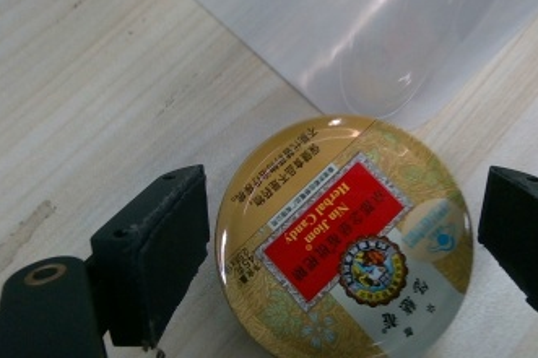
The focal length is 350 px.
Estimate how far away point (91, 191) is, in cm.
12.3
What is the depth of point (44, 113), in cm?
12.9
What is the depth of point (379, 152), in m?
0.100
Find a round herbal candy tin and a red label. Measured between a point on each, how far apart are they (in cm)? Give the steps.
Round herbal candy tin: at (343, 233), depth ≈ 9.6 cm
Red label: at (355, 209), depth ≈ 9.7 cm
Offset across the image ≈ 0.7 cm
Depth offset = 9.7 - 9.6 = 0.1 cm
Total distance = sqrt(offset across the image^2 + depth offset^2) = sqrt(0.7^2 + 0.1^2) = 0.7 cm
